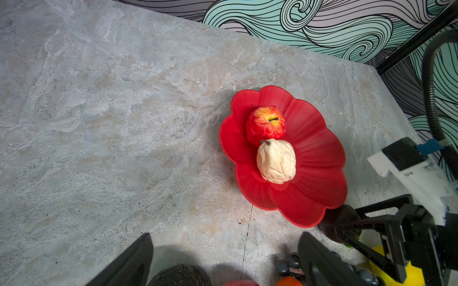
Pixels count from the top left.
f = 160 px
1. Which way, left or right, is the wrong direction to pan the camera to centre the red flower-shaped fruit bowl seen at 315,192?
left
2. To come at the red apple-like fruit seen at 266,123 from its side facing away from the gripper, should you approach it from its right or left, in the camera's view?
right
